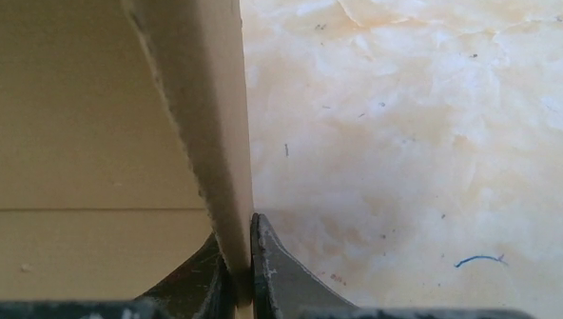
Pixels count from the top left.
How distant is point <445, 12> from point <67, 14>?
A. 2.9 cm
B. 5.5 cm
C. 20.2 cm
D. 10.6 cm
C. 20.2 cm
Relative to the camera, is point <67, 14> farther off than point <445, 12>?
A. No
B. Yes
A. No
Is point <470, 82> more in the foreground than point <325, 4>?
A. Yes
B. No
A. Yes
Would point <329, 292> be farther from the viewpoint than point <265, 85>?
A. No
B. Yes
A. No
